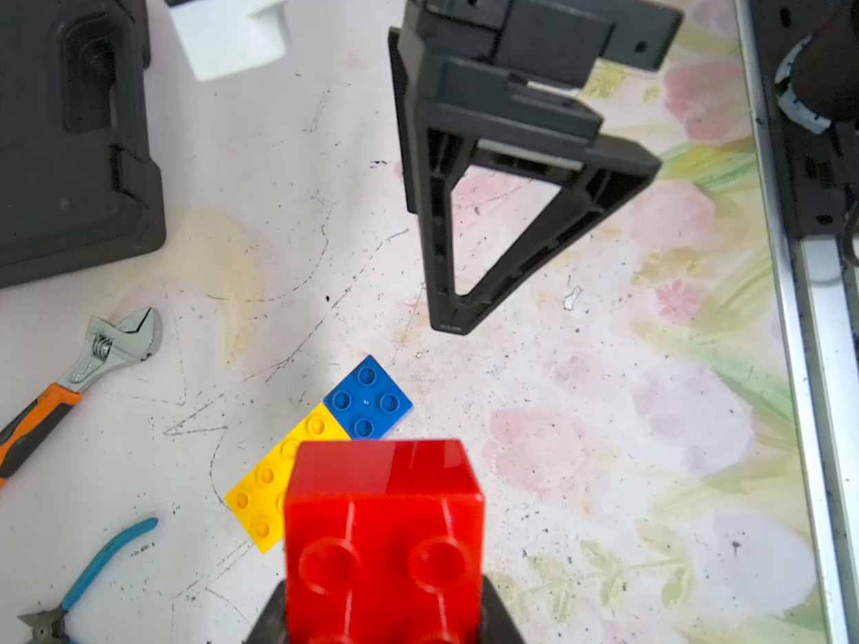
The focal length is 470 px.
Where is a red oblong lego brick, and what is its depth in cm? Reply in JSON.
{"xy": [385, 504], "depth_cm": 7.1}
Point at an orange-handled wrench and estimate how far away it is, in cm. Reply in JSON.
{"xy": [122, 343], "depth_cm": 35.4}
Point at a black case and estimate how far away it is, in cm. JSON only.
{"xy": [25, 178], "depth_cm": 32.7}
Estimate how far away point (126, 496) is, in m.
0.347
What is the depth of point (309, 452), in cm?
8.6
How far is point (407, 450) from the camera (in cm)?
8.5
